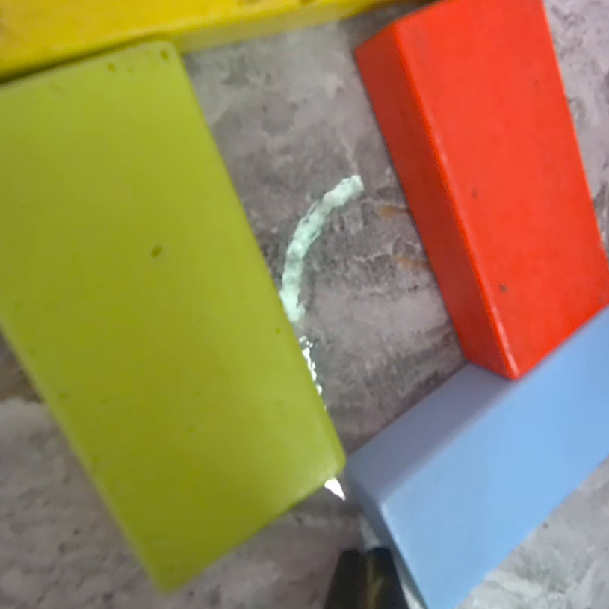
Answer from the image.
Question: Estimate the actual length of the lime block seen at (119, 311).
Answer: 6.0 centimeters

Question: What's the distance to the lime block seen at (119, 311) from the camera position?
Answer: 6.0 centimeters

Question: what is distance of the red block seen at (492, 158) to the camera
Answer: 8.2 centimeters

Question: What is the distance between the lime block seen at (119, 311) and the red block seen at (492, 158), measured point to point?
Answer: 5.9 centimeters

